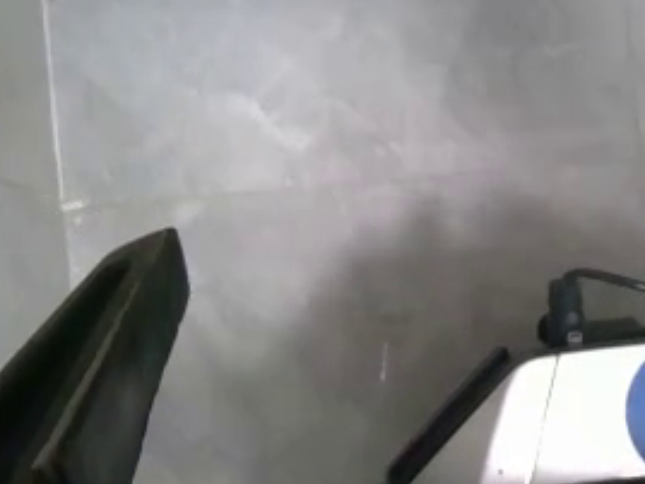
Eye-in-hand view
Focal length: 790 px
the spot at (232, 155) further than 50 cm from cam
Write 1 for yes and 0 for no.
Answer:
1
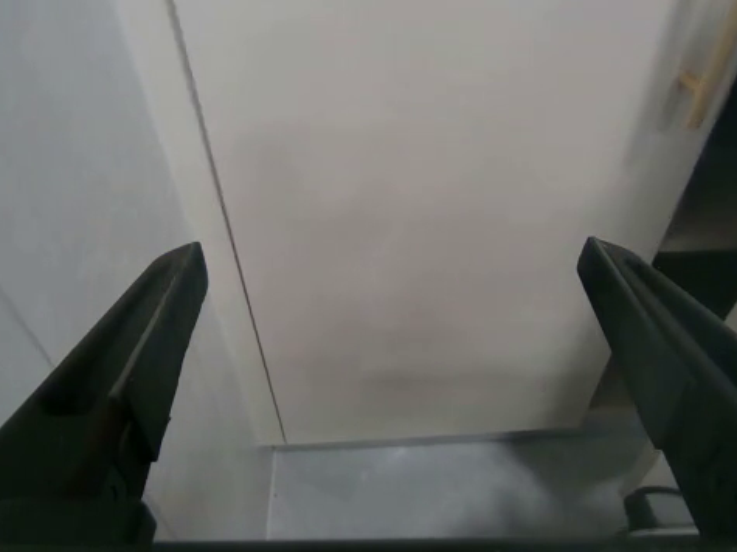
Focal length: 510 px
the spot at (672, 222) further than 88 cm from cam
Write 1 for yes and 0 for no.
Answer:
0
